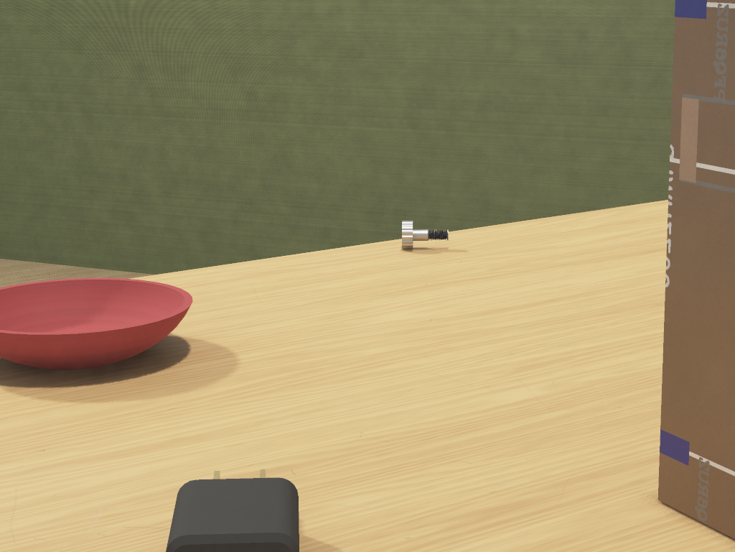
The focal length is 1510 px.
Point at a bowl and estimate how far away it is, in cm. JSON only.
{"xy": [86, 314], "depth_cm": 60.8}
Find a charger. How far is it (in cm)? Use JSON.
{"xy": [235, 516], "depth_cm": 37.2}
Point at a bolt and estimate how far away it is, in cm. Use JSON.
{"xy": [419, 235], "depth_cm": 76.3}
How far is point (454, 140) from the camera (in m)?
4.272
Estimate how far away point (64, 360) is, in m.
0.542
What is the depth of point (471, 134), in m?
4.246
